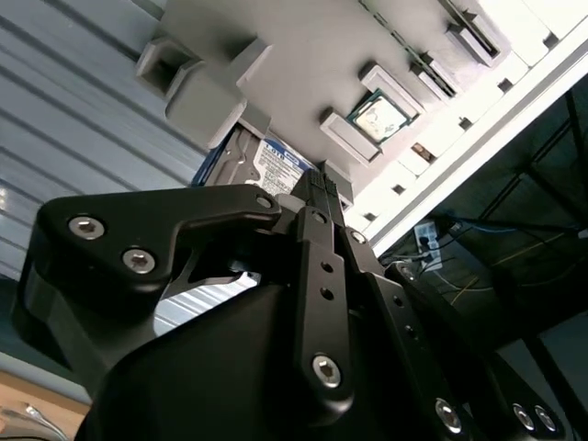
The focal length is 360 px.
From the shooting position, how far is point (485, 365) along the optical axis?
90mm

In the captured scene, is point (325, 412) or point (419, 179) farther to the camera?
point (419, 179)

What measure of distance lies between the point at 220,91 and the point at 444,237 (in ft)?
4.08

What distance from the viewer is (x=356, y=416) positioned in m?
0.07

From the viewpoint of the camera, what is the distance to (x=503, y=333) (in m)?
1.55

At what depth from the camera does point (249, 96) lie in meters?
0.30

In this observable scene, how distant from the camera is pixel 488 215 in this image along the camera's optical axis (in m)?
1.23

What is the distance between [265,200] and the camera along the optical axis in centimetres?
11.7

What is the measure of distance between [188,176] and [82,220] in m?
0.29

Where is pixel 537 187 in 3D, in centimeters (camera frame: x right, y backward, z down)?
(79.1, -116.7, -10.0)

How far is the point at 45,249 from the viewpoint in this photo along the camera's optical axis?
0.223ft

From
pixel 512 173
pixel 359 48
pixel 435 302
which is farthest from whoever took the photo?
pixel 512 173

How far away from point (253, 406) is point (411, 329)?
0.146 ft

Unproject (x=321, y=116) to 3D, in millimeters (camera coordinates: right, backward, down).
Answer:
(23, -302, -85)

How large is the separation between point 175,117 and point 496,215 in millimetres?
1298

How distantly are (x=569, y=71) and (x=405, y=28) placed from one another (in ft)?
0.44

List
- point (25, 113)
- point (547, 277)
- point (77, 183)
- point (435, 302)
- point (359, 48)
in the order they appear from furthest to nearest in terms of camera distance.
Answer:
point (547, 277), point (77, 183), point (25, 113), point (359, 48), point (435, 302)

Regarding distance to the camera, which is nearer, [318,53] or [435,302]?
[435,302]

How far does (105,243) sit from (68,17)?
0.30m

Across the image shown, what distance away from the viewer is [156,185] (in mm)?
357

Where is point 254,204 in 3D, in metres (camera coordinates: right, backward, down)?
(-0.012, -0.111, -0.004)

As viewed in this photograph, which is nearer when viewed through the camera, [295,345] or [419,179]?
[295,345]

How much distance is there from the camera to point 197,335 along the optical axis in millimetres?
67
